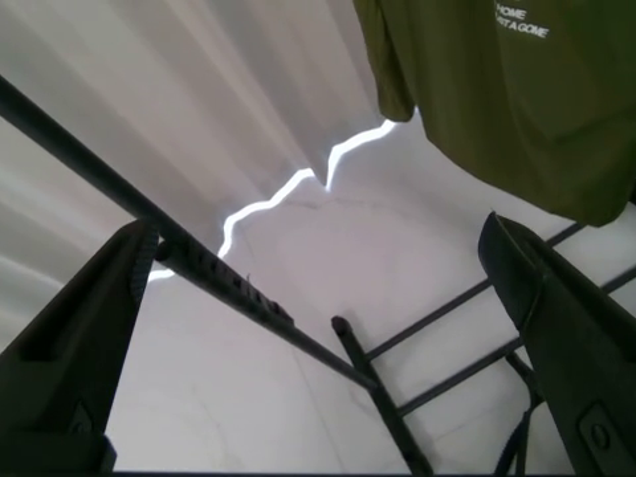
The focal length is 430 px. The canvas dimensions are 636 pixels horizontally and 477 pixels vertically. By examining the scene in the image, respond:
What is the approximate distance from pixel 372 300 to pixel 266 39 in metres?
0.698

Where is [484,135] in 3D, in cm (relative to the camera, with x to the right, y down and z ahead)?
(19.9, -12.4, 53.5)

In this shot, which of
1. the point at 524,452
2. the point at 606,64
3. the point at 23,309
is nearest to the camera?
the point at 606,64

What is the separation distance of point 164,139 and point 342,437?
86.8 centimetres

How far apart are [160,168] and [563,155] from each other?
3.230 feet

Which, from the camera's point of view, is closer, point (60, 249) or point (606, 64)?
point (606, 64)

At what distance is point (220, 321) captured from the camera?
1270mm

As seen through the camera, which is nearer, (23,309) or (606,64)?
(606,64)

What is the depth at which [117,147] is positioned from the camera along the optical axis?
1050mm

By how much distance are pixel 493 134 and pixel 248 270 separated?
92.7cm

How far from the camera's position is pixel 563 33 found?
0.380 m

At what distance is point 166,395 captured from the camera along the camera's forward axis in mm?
1214

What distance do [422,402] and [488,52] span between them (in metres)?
0.756

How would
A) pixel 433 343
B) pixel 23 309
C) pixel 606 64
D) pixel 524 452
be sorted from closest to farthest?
pixel 606 64 < pixel 524 452 < pixel 433 343 < pixel 23 309

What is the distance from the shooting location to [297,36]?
105.2 cm

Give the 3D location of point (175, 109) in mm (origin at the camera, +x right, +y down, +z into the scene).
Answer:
(-361, -327, 1062)

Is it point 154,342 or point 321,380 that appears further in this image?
point 154,342

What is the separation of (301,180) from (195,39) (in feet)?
1.872

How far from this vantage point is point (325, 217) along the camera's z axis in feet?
4.299

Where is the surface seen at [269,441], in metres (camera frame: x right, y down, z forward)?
(-0.120, 0.502, 1.046)

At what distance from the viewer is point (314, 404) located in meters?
1.047

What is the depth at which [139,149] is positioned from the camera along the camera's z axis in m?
1.097

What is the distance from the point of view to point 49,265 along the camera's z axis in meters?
1.177
